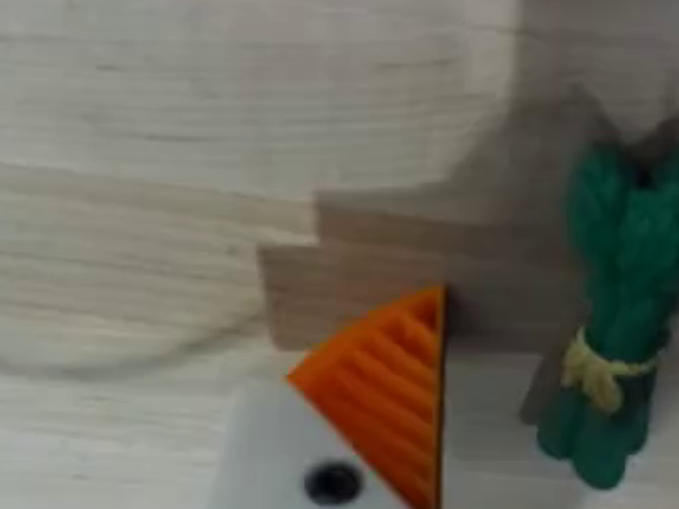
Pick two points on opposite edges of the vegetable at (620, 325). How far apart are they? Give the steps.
True size: about 9.5 cm
Opposite edges: (589, 483), (660, 127)
Size in pixels = sqrt((660 - 589)^2 + (483 - 127)^2) = 363 px
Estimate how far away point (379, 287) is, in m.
0.181
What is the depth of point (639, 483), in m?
0.219
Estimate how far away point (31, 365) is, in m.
0.188
